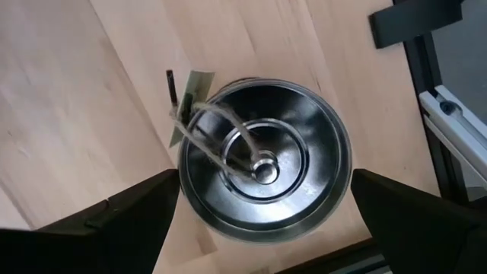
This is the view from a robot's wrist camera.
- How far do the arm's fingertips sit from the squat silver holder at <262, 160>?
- 1.4 centimetres
